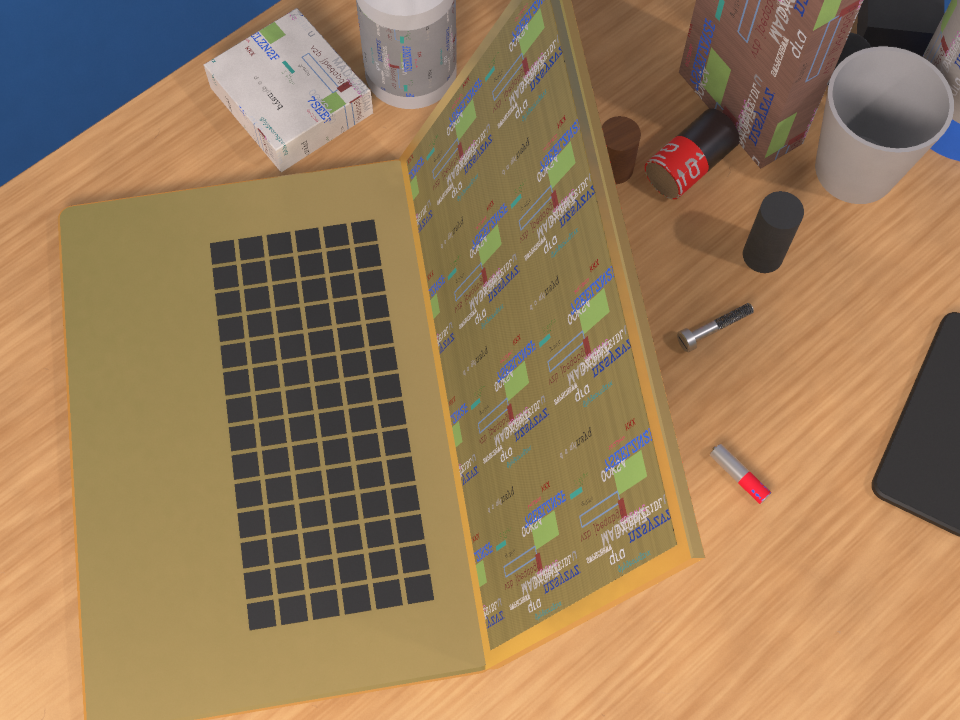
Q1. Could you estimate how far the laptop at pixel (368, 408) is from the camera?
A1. About 33.7 inches.

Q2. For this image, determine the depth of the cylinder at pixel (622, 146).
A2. About 35.3 inches.

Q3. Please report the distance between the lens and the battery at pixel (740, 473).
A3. About 33.2 inches.

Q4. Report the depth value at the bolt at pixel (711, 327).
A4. About 34.7 inches.

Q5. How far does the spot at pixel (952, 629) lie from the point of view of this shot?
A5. About 32.1 inches.

